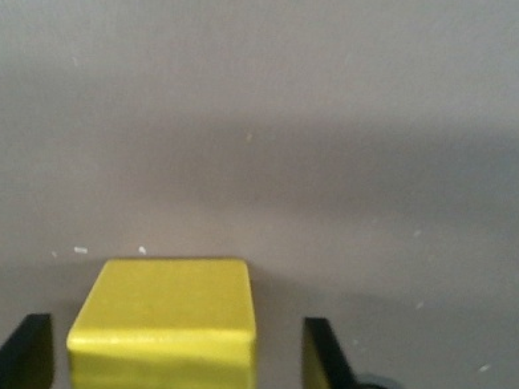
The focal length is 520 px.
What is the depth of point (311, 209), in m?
0.177
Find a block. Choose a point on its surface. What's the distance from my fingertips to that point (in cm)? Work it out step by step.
Where the fingertips would meet: pixel (181, 337), depth ≈ 16.4 cm
Block: pixel (163, 331), depth ≈ 13.5 cm
Forward = object depth − fingertip depth = 13.5 − 16.4 = -2.9 cm
Right of the fingertips ≈ -0.3 cm
Down from the fingertips ≈ -1.2 cm
Distance = √(forward² + right² + down²) = √((-2.9)² + (-0.3)² + (-1.2)²) = 3.2 cm
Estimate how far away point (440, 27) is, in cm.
16.4
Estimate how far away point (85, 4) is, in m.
0.165
